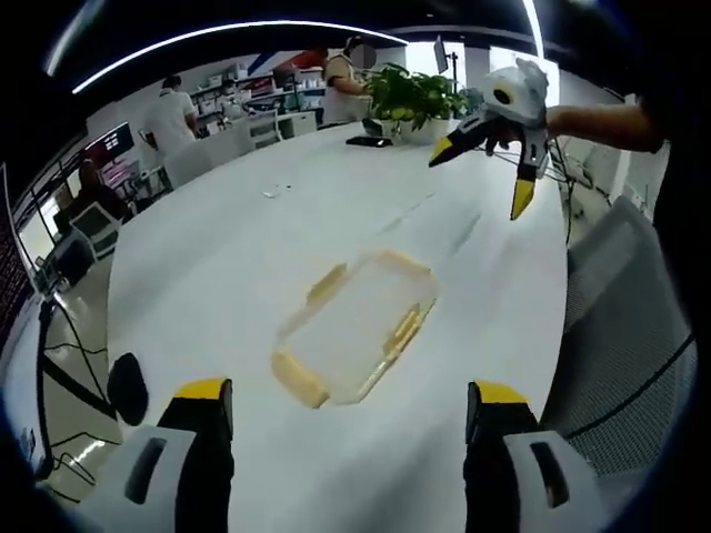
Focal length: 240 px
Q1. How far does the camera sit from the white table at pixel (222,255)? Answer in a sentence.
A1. The white table at pixel (222,255) sits 34 cm from the camera.

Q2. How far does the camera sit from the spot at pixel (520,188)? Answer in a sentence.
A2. The spot at pixel (520,188) sits 20 cm from the camera.

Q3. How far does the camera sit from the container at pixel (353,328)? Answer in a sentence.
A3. The container at pixel (353,328) sits 24 cm from the camera.

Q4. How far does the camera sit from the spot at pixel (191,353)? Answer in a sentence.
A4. The spot at pixel (191,353) sits 22 cm from the camera.

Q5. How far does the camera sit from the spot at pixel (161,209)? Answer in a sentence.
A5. The spot at pixel (161,209) sits 59 cm from the camera.

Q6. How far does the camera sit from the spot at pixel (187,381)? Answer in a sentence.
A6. The spot at pixel (187,381) sits 19 cm from the camera.

